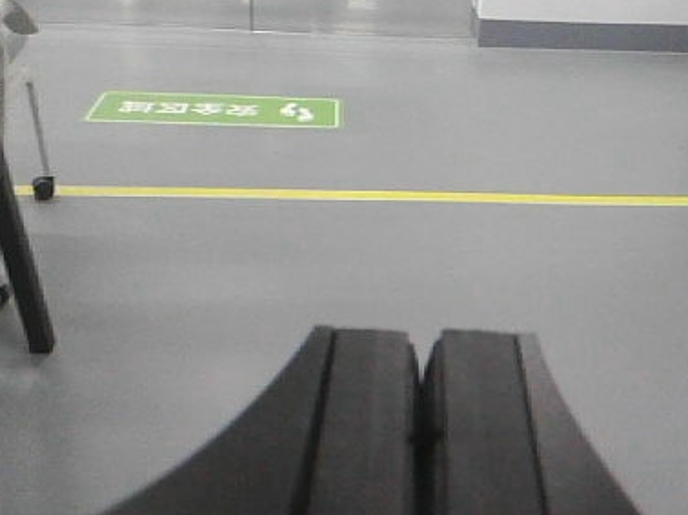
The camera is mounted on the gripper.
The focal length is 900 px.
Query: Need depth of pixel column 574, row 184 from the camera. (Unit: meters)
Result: 2.42 m.
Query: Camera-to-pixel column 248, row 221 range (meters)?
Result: 2.18 m.
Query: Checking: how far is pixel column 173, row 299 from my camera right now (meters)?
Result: 1.87 m.
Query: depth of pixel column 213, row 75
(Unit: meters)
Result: 3.18 m.
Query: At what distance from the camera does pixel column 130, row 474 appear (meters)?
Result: 1.43 m.
